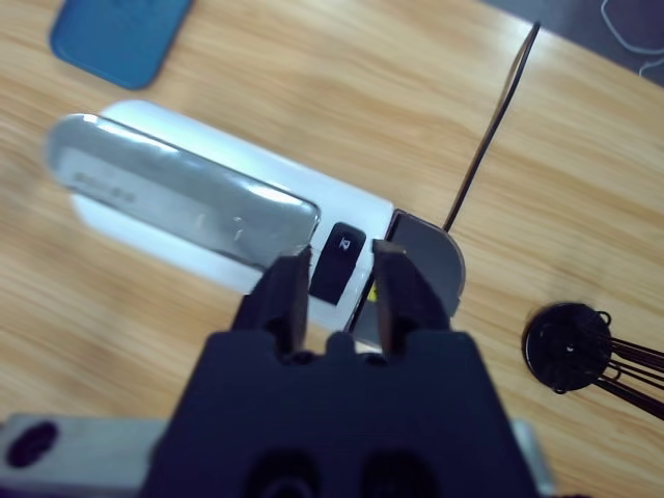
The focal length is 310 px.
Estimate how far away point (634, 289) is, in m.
0.387
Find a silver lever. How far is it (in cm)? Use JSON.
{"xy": [177, 198], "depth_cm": 18.1}
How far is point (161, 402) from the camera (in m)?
0.413
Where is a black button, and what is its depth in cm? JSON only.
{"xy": [339, 263], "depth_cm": 17.9}
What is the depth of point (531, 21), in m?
1.104
